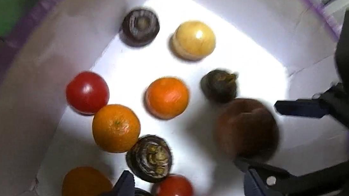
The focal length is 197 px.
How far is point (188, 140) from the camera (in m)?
0.228
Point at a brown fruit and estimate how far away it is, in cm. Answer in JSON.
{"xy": [246, 132], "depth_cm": 19.2}
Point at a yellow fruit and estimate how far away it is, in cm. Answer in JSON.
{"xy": [194, 39], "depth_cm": 20.5}
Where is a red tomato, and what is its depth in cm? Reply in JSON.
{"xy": [175, 194], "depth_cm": 18.1}
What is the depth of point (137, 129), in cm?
18.1
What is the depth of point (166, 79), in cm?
19.3
